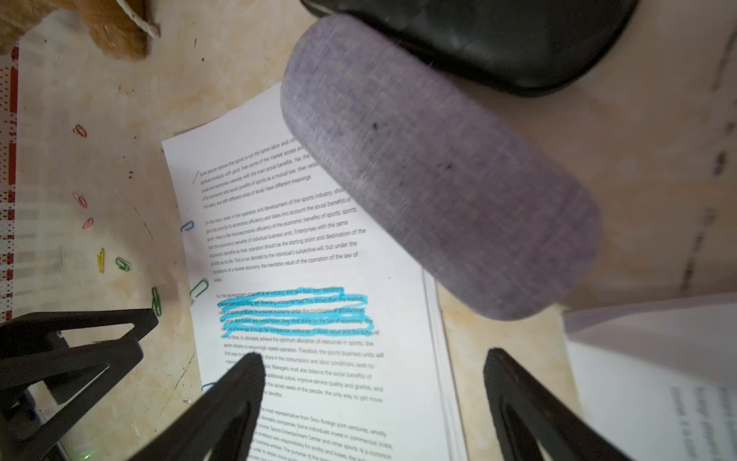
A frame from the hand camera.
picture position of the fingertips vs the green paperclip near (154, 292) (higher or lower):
Lower.
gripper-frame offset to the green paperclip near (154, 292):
Left 22.2 cm, down 8.5 cm, forward 14.3 cm.
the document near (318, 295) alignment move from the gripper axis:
Left 3.7 cm, down 3.0 cm.
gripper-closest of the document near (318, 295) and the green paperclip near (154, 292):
The document.
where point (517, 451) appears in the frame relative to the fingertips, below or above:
Below.
